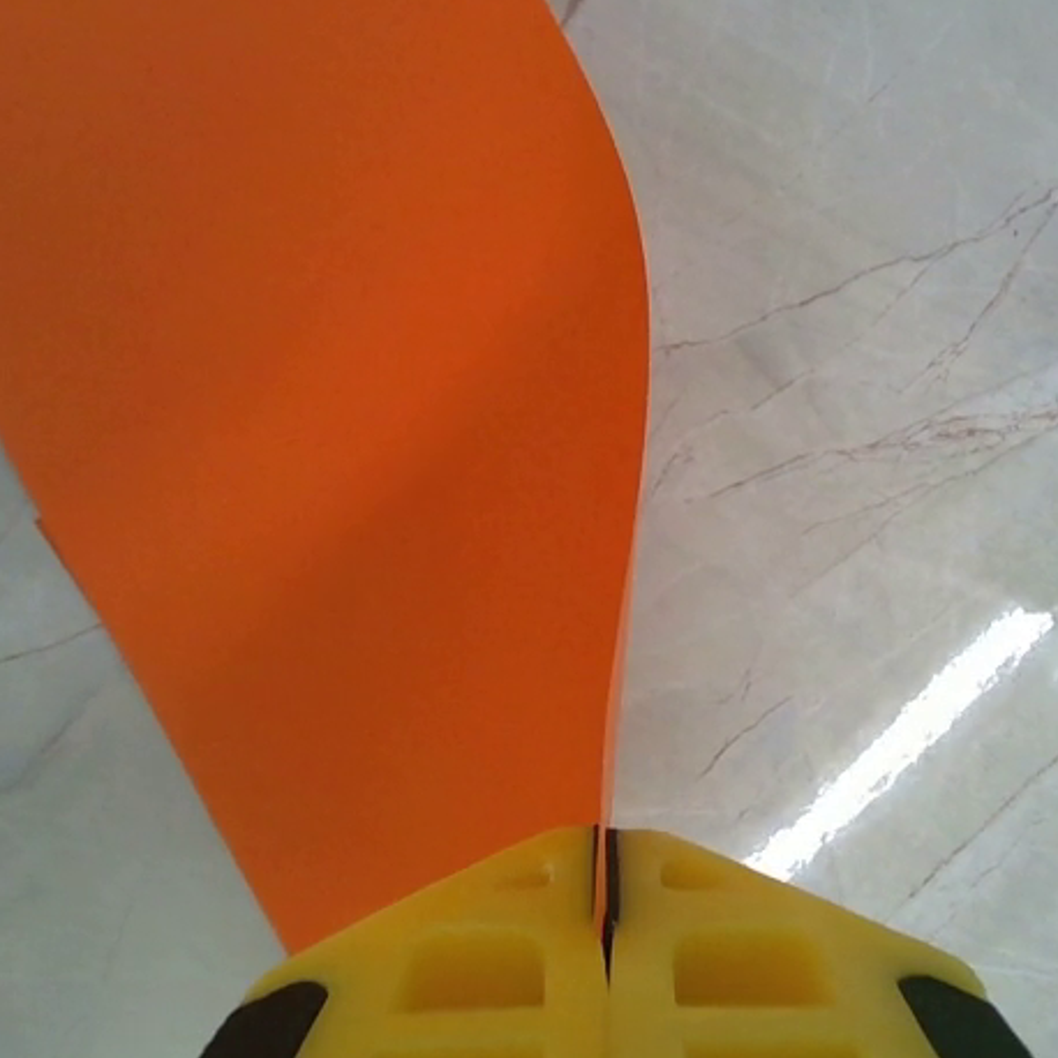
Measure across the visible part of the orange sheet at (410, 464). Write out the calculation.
Physical size: about 9.0 cm
Endpoints: (17, 464), (638, 464)
Apparent size = 638 - 17 = 621 px
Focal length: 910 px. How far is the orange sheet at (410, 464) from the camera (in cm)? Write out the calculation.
Distance = focal length * physical size / apparent size = 910 * 9.0 / 621 = 13.2 cm
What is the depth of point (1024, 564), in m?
0.148
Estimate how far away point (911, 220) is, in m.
0.147
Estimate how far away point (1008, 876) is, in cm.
14.6
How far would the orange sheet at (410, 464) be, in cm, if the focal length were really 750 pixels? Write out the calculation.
Distance = focal length * physical size / apparent size = 750 * 9.0 / 621 = 10.9 cm
